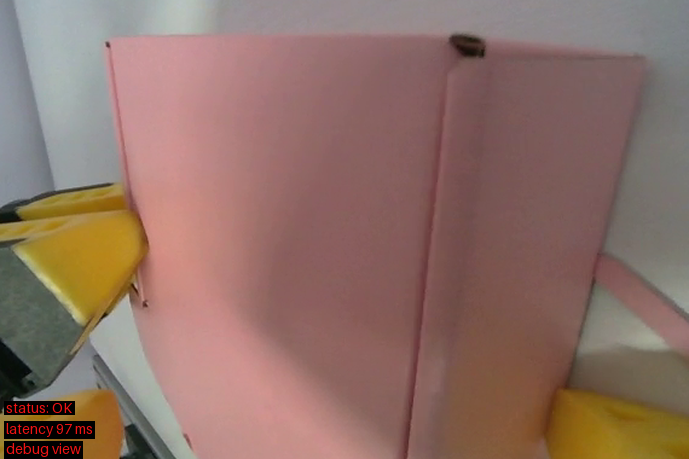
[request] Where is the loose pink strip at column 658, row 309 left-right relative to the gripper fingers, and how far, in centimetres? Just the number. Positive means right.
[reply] 5.2
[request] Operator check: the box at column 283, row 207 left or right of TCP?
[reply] left
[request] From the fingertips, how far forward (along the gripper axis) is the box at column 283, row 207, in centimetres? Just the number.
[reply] 1.2
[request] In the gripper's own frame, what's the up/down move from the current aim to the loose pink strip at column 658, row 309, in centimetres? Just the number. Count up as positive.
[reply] 2.8
